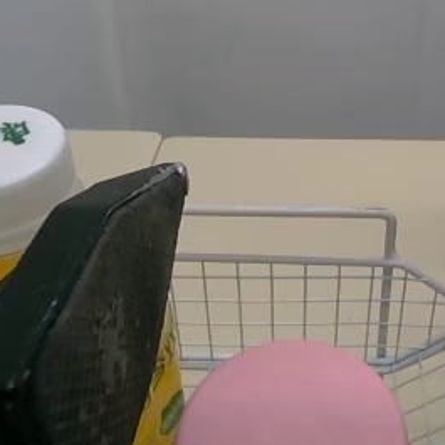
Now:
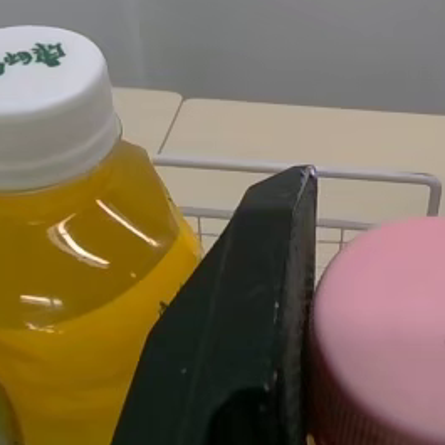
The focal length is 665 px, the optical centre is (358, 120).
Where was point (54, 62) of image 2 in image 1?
[20, 140]
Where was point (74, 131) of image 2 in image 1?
[40, 202]
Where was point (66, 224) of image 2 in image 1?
hidden
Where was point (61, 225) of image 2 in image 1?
hidden
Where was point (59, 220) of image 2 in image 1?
hidden
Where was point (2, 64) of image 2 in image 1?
out of view
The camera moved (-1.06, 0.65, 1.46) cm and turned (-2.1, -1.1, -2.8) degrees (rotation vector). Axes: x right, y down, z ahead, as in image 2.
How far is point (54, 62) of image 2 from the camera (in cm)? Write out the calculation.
Same point in image 1: (20, 140)
Lens distortion: small
Corrected for the turn = (20, 140) rotated by (2.1, 1.1, 2.8) degrees = (36, 99)
Parallax in y = 99 - 62 = 37 px
Pixels from centre = 99 - 120 = -21 px
Depth = (focal length · move down - pixels from centre · move ahead) / parallax = (665 · 0.65 - (-21) · 1.46) / 37 = (432.25 - (-30.66)) / 37 = 462.91 / 37 = 12.5 cm
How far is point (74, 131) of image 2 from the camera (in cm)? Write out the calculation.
Same point in image 1: (40, 202)
Lens distortion: small
Corrected for the turn = (40, 202) rotated by (2.1, 1.1, 2.8) degrees = (54, 162)
Parallax in y = 162 - 131 = 31 px
Pixels from centre = 162 - 120 = 42 px
Depth = (focal length · move down - pixels from centre · move ahead) / parallax = (665 · 0.65 - 42 · 1.46) / 31 = (432.25 - 61.32) / 31 = 370.93 / 31 = 12.0 cm
